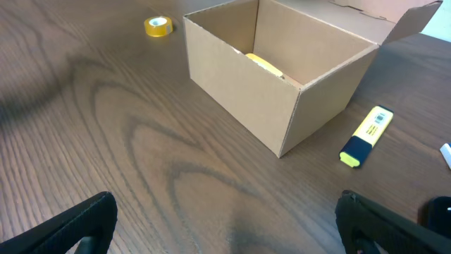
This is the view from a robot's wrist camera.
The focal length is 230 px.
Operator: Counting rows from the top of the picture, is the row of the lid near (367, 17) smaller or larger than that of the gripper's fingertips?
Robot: smaller
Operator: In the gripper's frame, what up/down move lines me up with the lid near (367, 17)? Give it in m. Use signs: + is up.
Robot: 0.077
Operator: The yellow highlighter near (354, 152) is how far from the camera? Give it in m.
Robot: 0.253
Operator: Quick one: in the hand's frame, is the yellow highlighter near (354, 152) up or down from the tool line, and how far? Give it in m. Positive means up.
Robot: -0.061
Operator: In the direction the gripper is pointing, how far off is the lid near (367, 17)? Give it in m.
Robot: 0.280
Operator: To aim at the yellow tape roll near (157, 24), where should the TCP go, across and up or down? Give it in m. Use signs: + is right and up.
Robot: -0.134, 0.067
